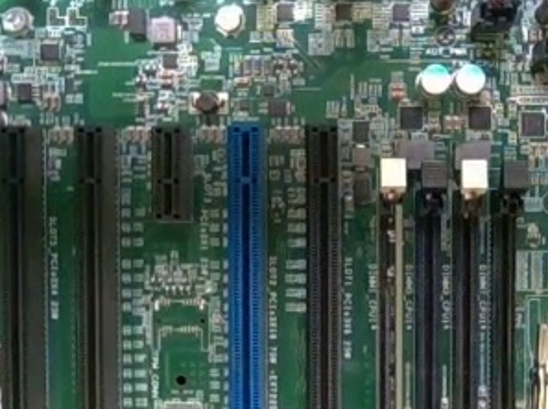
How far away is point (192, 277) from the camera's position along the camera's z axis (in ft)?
0.667

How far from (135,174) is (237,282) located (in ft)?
0.137

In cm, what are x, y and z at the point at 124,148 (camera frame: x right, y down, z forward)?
(-4.1, -1.5, 20.6)

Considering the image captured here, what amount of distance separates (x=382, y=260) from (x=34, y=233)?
0.095 metres

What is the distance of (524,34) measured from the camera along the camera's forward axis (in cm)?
19.4

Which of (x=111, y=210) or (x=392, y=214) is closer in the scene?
(x=392, y=214)

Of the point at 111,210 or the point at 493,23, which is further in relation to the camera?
the point at 111,210

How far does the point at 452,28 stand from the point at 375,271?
0.070 metres

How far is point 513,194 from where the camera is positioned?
18.0 cm

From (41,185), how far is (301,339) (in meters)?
0.083

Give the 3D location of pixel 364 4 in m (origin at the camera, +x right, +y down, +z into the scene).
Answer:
(0.025, -0.055, 0.200)

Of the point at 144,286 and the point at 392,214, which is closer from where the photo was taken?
the point at 392,214

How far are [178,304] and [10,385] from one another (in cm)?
4.9

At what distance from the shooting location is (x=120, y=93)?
0.206 meters

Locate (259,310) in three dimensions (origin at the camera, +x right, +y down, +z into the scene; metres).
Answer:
(-0.004, 0.029, 0.197)

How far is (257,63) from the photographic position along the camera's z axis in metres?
0.202

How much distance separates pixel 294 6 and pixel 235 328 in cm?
9.0

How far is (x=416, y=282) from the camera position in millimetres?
195

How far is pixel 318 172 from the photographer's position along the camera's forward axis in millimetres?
195

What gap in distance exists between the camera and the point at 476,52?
0.643 ft

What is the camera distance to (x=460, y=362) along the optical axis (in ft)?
0.635
